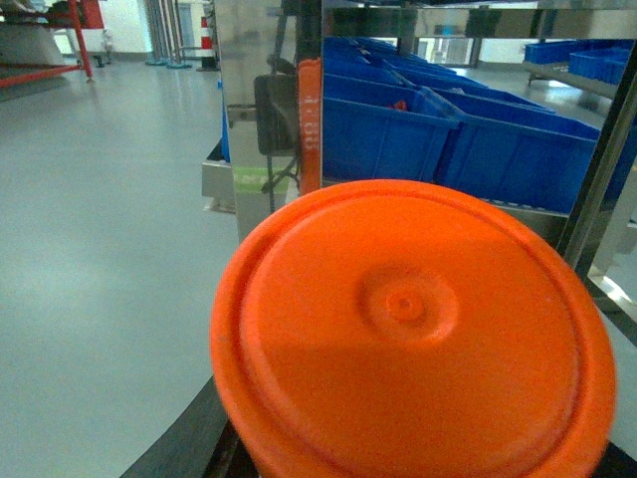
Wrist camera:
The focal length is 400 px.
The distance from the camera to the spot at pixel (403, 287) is 7.2 cm.
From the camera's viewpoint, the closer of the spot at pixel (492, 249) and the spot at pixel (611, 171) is the spot at pixel (492, 249).
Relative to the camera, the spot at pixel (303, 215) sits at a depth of 6.9 cm.
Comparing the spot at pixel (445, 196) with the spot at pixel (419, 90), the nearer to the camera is the spot at pixel (445, 196).
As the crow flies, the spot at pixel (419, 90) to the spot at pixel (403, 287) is 114.1 cm.
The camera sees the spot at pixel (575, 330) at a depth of 6.7 cm.
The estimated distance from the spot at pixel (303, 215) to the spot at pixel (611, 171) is 85.9 cm.
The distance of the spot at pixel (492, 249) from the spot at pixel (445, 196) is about 1.2 cm.
